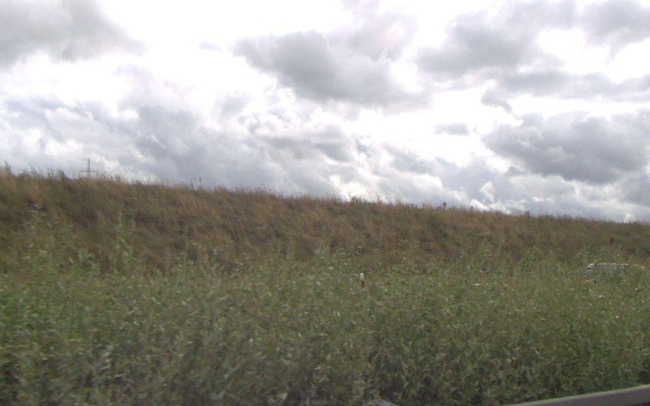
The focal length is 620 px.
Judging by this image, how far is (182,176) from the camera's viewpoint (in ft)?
102

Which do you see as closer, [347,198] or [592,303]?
[592,303]

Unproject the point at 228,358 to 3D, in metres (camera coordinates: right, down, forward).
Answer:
(-0.42, 0.64, 2.60)

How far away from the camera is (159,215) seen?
2631 centimetres

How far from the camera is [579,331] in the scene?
4.11 m

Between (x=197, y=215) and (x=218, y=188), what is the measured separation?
3.68 m

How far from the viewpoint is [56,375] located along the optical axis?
2.40 m

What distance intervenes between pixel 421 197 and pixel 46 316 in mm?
38881

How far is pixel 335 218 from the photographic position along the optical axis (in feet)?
109

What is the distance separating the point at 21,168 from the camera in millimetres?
25085

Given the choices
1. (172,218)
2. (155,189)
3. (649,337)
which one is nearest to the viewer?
(649,337)

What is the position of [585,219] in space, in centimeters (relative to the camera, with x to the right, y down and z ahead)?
(1963, 138, 5121)

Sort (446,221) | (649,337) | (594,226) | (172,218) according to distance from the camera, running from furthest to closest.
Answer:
1. (594,226)
2. (446,221)
3. (172,218)
4. (649,337)

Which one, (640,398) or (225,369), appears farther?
(640,398)

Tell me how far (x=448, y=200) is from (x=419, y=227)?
6.70 metres

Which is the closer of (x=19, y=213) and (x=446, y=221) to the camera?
(x=19, y=213)

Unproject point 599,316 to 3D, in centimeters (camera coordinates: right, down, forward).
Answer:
(169, 69, 412)

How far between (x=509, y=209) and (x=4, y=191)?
34.4 m

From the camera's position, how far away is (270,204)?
104ft

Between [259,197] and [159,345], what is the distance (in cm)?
2931

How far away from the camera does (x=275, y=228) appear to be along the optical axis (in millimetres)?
29736

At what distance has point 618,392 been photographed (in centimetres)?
398

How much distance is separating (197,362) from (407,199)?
36.6 m
